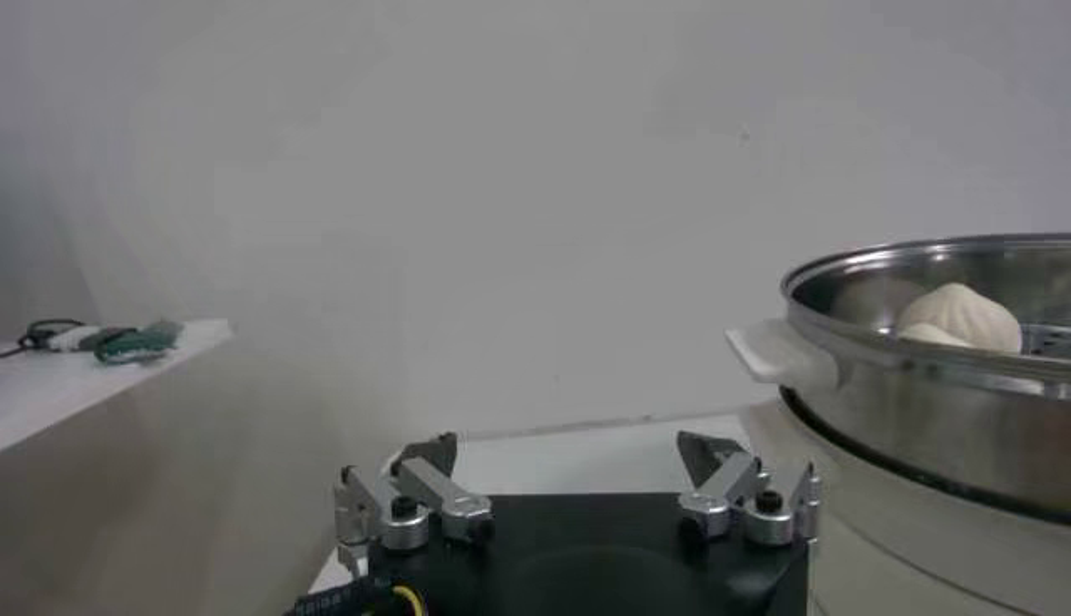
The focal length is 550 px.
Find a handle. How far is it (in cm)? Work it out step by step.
Position in the image: (782, 360)
Edge pixels: (730, 343), (835, 363)
Apparent size = √((835 − 730)² + (363 − 343)²) = 107 px
Real size ≈ 6.7 cm
Distance from the camera = focal length × real size ÷ apparent size = 550 × 6.7 ÷ 107 = 34.4 cm
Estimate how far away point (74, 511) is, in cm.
74.9
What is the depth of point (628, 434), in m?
0.654
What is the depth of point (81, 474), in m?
0.734
